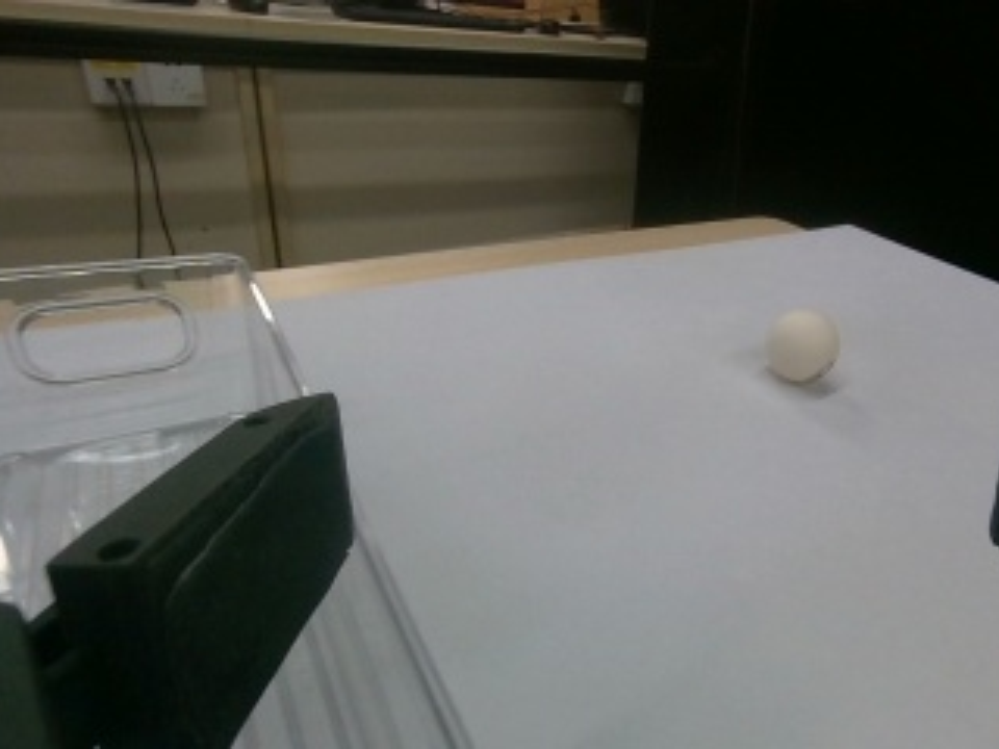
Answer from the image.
Prompt: Hey, how wide's the ball? Give it in inches.
Response: 1.5

Prompt: What depth does the camera see the bin at? Give it in inches.
Response: 10.2

Prompt: Measure how far the bin @ (82, 388) and the ball @ (803, 341) are from each other. Give it in inches.
Response: 12.7

